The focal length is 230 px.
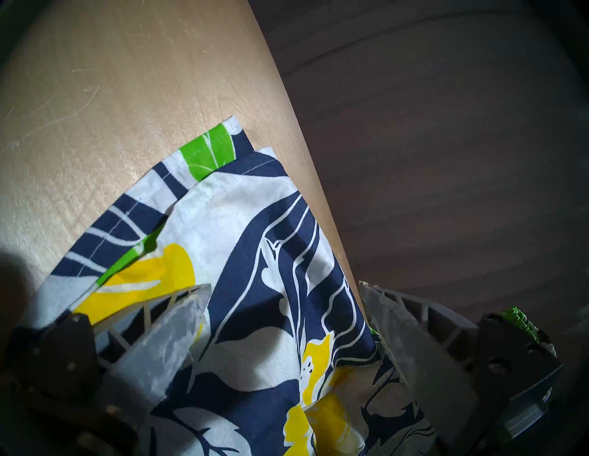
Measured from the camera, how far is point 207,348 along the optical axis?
103 mm

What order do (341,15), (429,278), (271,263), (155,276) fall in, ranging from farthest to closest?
(429,278), (341,15), (271,263), (155,276)

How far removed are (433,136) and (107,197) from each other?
912mm

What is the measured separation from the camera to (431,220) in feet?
2.799

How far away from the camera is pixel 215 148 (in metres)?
0.153

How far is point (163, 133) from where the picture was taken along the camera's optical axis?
119 millimetres

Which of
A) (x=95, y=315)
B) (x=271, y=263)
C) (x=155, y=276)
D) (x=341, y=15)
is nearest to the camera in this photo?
(x=95, y=315)

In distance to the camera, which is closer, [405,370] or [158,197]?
[405,370]

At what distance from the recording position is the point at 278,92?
29.9cm

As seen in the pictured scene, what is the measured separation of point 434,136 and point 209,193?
33.83 inches

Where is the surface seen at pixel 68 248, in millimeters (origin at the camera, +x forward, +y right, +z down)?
(69, -82, 8)

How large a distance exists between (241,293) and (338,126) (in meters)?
0.804

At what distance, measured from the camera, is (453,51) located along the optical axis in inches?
22.56

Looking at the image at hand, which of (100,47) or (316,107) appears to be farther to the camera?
(316,107)

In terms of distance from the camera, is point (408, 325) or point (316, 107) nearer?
point (408, 325)

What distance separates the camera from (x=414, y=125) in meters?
0.725

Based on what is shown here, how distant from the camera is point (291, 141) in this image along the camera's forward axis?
0.999 ft

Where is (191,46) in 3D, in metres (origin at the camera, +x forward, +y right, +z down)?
(0.152, -0.077, -0.140)

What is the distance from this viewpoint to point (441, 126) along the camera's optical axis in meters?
0.699

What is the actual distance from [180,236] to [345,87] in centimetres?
81.6

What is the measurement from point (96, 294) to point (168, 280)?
0.032m

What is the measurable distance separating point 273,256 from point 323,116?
2.537ft

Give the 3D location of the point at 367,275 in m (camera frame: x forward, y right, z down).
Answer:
(1.056, 0.371, 0.237)
